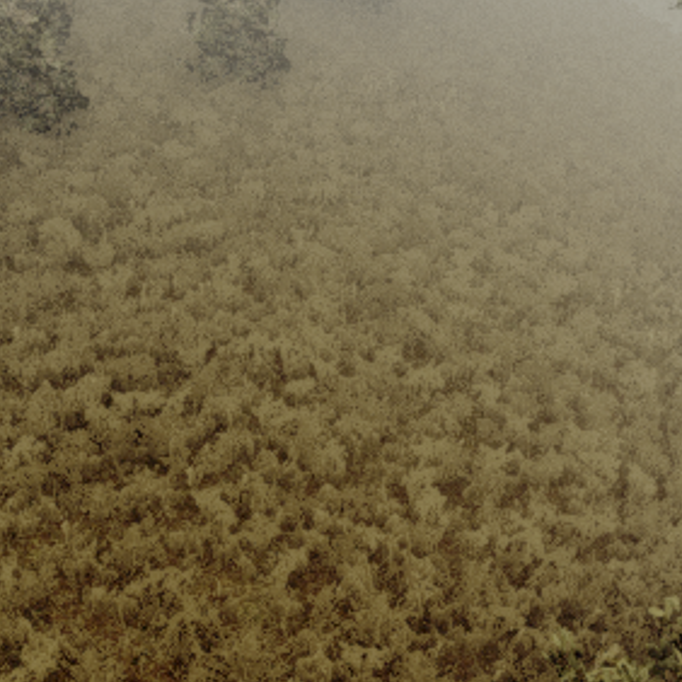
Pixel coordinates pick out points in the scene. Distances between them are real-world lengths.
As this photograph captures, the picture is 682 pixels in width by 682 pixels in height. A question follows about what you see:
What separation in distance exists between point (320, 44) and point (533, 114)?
291 inches

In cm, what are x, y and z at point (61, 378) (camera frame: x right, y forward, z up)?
(-377, 1134, -40)

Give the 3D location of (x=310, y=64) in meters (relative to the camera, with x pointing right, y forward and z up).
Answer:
(-0.87, 21.99, 8.23)

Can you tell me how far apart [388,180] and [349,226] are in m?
1.98

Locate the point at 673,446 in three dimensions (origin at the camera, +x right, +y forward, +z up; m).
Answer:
(5.21, 12.07, -1.57)

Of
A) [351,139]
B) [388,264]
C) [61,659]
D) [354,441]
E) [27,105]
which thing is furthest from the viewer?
[351,139]

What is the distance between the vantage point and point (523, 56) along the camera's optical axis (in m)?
26.8

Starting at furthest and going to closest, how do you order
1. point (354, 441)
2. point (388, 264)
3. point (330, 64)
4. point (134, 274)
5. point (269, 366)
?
point (330, 64) > point (388, 264) > point (134, 274) > point (269, 366) > point (354, 441)

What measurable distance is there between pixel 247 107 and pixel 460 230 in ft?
22.8

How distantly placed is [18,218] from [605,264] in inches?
438

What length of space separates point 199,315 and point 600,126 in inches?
597

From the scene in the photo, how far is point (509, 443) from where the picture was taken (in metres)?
11.3

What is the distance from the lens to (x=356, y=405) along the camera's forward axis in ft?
37.5

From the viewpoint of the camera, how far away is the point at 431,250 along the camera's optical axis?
49.6 feet

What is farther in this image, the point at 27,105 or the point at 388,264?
the point at 27,105

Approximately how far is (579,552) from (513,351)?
135 inches

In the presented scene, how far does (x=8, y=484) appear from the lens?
31.3ft

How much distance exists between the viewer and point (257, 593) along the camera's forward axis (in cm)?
936

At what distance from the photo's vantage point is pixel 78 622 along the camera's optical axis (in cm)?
876

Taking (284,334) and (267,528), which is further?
(284,334)

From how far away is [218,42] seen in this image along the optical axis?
19370 millimetres

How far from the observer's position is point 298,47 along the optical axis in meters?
23.5
